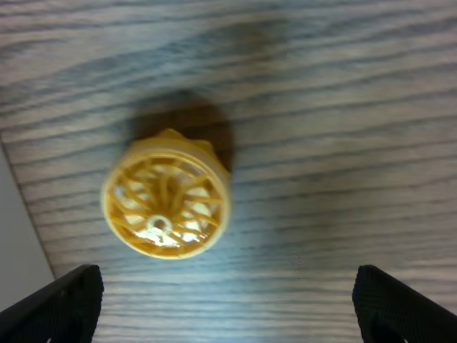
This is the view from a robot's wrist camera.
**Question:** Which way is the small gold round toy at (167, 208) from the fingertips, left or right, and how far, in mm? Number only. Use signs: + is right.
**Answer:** -21

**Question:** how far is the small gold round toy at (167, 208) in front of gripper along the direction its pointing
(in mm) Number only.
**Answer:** 26

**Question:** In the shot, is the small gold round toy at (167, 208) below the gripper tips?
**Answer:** no

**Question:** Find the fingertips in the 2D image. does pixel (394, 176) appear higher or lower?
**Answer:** higher

